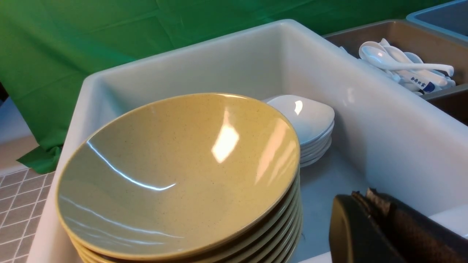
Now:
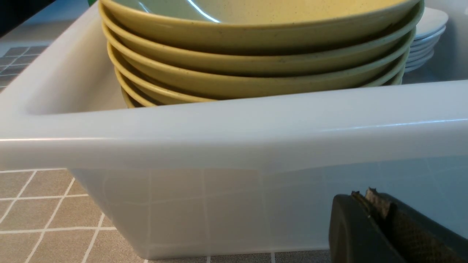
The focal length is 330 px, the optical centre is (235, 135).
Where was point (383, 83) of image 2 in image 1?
[283, 236]
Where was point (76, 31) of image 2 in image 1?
[48, 234]
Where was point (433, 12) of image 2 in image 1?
[323, 111]
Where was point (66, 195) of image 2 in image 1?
out of view
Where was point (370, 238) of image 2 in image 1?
on the gripper
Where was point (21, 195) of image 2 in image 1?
out of view
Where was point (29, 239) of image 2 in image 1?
out of view
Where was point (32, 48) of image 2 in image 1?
out of view
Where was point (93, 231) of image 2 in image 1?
out of view
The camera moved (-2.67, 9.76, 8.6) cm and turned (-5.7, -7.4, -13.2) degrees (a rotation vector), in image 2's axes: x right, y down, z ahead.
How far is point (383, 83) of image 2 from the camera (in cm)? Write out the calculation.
Same point in image 1: (283, 236)
Lens distortion: small
Without the rotation = (283, 236) rotated by (5.7, 7.4, 13.2) degrees = (305, 216)
Shift in y = 216 - 83 = 133 px
Pixels from centre = 216 - 135 = 81 px
Depth = (focal length × move down - pixels from centre × move ahead) / shift = (330 × 9.76 - 81 × 8.6) / 133 = (3220.8 - 696.6) / 133 = 2524.2 / 133 = 19.0 cm
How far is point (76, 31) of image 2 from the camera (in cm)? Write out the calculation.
Same point in image 1: (48, 234)
Lens distortion: small
Without the rotation = (48, 234) rotated by (5.7, 7.4, 13.2) degrees = (91, 158)
Shift in y = 158 - 31 = 127 px
Pixels from centre = 158 - 135 = 23 px
Depth = (focal length × move down - pixels from centre × move ahead) / shift = (330 × 9.76 - 23 × 8.6) / 127 = (3220.8 - 197.8) / 127 = 3023 / 127 = 23.8 cm
